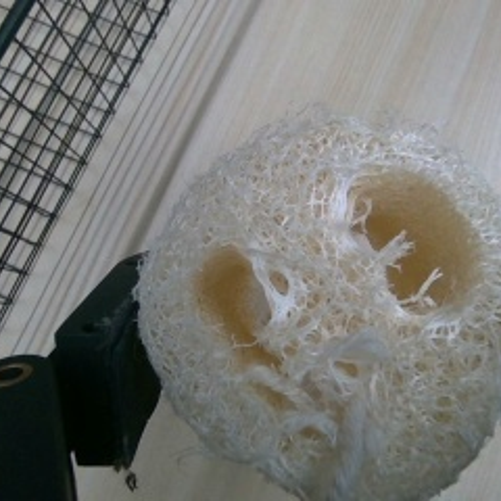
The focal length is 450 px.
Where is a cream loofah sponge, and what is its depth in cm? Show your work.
Pixel: (337, 314)
Edges: (249, 463), (435, 147)
Size in pixels = √((435 − 249)² + (463 − 147)²) = 367 px
Physical size ≈ 5.6 cm
Depth = focal length × physical size / size in pixels = 450 × 5.6 / 367 = 6.9 cm
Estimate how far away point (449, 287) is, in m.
0.071
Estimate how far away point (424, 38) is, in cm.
21.3
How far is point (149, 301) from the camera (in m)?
0.072
